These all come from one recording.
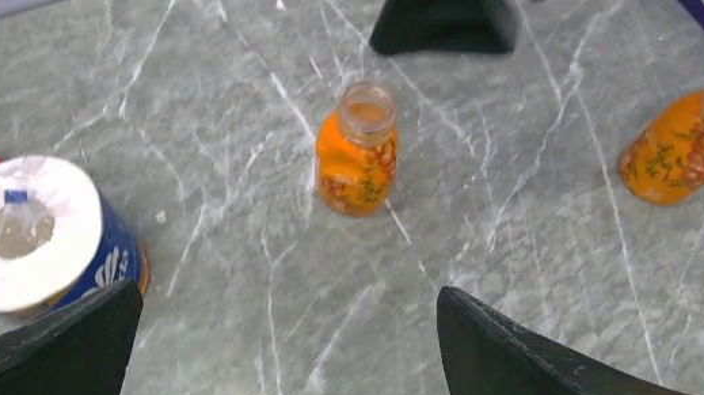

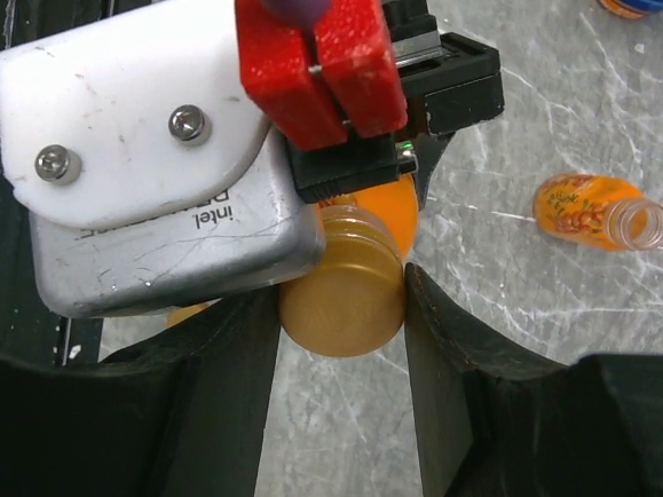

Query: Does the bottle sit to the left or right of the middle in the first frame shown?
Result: right
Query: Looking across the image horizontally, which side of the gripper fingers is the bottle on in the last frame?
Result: right
